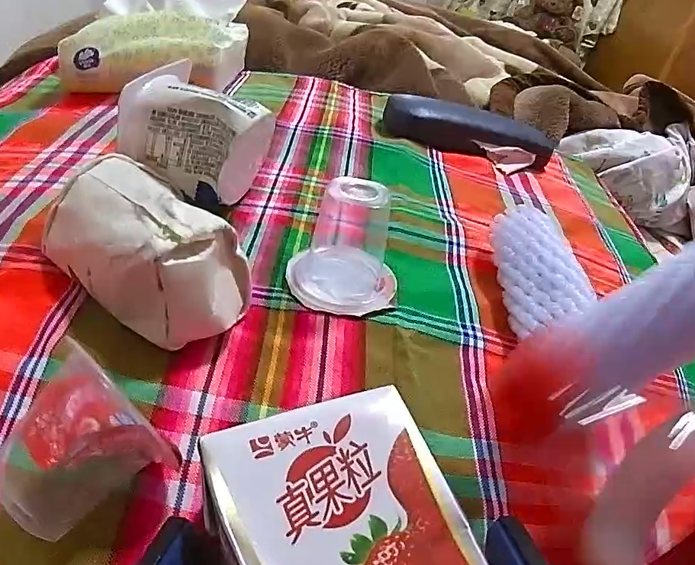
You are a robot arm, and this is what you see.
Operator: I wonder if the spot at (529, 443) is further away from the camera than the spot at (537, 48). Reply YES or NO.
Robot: NO.
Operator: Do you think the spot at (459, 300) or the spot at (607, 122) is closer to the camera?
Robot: The spot at (459, 300).
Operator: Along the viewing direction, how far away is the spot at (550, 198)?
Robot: 0.334 metres.
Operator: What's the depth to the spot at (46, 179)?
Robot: 0.214 metres.
